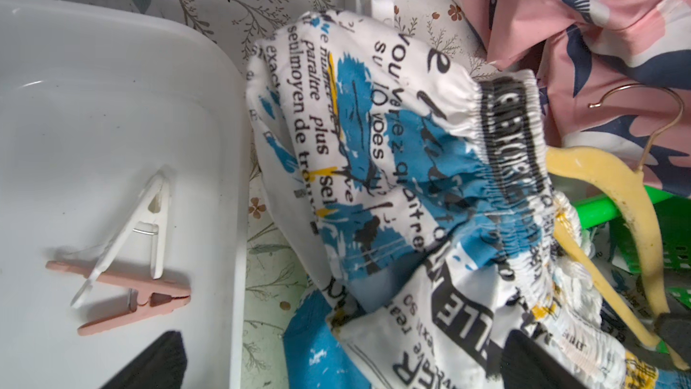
How much approach distance remains between the fingertips and the white tray at (30, 76)? Roughly is fine. 132 millimetres
How much approach distance remains between the fingertips and the freed pink peg at (149, 287)? Roughly is fine. 79 millimetres
How much approach distance remains between the fingertips and the freed white peg at (160, 231)? Roughly is fine. 99 millimetres
Q: Based on the wrist camera image, which vertical direction must the end effector shift to point directly at the white tray at (30, 76)? up
